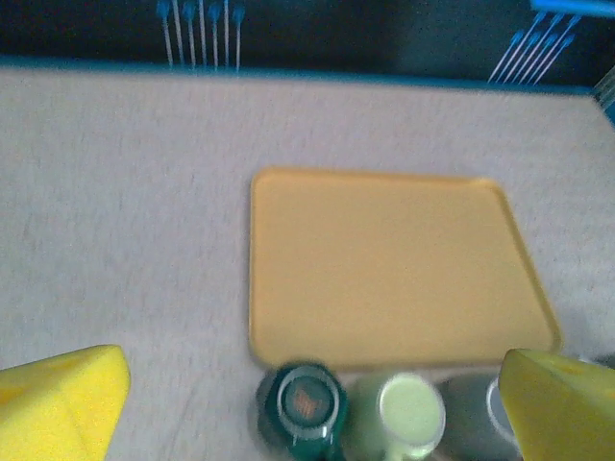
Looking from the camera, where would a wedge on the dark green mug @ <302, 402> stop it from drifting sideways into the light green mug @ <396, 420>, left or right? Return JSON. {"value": "right"}
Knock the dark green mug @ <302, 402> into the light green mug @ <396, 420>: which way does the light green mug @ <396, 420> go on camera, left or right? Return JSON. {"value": "right"}
